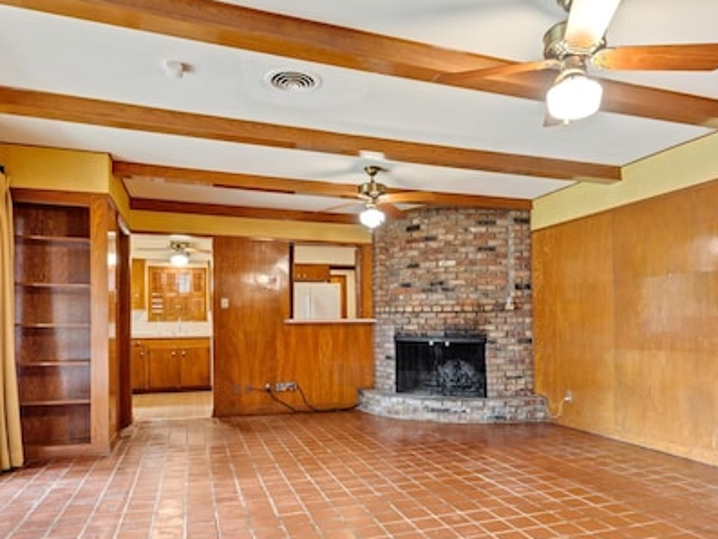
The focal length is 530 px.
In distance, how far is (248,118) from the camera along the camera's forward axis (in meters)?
3.83

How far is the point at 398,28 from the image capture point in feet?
8.64

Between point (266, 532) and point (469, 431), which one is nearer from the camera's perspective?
point (266, 532)

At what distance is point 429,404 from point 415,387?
0.51 metres

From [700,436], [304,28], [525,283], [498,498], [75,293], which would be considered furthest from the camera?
[525,283]

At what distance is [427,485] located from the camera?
137 inches

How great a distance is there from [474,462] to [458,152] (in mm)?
2529

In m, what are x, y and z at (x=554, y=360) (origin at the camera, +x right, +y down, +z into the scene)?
(2.17, 1.02, 5.69)

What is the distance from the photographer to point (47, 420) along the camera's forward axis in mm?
4567

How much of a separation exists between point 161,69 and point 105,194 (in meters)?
1.85

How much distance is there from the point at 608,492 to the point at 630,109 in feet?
8.02

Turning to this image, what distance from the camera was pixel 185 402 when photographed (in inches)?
296

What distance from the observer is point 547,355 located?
19.1 feet

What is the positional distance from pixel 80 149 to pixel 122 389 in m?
2.54

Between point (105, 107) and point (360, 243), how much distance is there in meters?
4.05

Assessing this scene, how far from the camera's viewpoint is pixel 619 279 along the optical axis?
4873mm

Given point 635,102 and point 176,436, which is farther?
point 176,436

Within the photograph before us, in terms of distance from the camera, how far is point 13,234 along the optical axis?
4446 millimetres

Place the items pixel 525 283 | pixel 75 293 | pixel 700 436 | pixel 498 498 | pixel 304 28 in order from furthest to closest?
pixel 525 283 > pixel 75 293 > pixel 700 436 > pixel 498 498 > pixel 304 28

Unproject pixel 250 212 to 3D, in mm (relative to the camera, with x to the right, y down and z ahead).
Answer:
(-1313, -676, 6608)

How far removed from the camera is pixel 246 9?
8.22 feet

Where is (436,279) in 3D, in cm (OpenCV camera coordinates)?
(94, 13, 625)

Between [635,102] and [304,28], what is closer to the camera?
[304,28]
